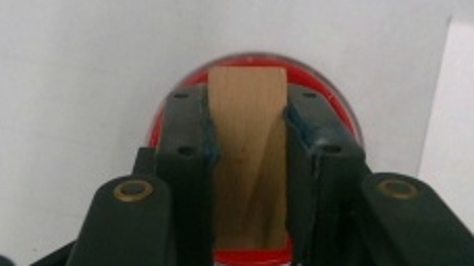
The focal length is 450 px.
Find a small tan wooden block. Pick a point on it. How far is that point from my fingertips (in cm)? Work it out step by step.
Where the fingertips would meet: at (238, 132), depth ≈ 10.8 cm
Small tan wooden block: at (246, 90), depth ≈ 9.5 cm
Forward = object depth - fingertip depth = 9.5 - 10.8 = -1.3 cm
Right of the fingertips ≈ 0.1 cm
Down from the fingertips ≈ -0.8 cm
Total distance = sqrt(forward^2 + right^2 + down^2) = sqrt((-1.3)^2 + 0.1^2 + (-0.8)^2) = 1.5 cm
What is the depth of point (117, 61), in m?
0.18
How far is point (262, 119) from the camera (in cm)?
9.5
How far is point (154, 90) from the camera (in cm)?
18.3
